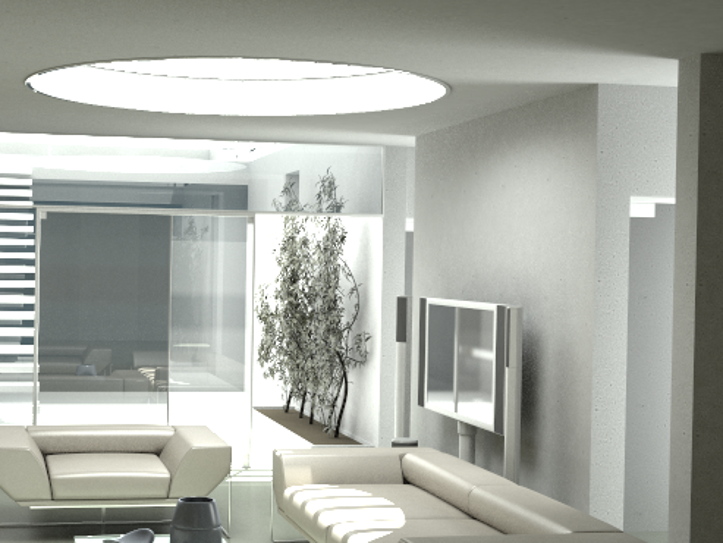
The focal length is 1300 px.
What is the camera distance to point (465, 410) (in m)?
8.43

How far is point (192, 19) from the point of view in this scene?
17.7 feet

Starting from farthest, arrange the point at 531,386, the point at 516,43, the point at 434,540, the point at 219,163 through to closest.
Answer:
the point at 219,163
the point at 531,386
the point at 516,43
the point at 434,540

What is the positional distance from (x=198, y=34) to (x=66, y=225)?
4869 mm

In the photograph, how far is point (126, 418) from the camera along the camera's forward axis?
10.4 metres

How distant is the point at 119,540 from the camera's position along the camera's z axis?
6509 millimetres

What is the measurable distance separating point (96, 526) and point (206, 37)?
368cm

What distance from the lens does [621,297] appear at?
7.25 m

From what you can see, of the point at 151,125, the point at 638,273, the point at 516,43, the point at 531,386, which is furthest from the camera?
the point at 151,125

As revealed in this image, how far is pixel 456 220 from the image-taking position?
9.31 meters

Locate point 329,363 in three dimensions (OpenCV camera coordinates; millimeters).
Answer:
(-304, 854, 12138)

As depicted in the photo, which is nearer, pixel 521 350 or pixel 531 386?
pixel 521 350

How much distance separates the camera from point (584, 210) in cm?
734

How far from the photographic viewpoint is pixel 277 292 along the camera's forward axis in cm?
1271

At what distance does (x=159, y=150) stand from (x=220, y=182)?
57 cm

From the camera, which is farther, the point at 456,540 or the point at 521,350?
the point at 521,350

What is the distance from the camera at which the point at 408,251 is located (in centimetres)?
1130

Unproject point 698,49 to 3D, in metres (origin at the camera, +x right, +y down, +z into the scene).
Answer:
(1.53, -1.01, 6.09)

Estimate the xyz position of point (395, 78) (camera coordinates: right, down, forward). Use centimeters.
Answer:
(21, -123, 835)

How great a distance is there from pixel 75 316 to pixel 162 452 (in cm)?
223

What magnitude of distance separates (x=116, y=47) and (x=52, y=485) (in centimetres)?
287

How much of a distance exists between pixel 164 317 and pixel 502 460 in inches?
132
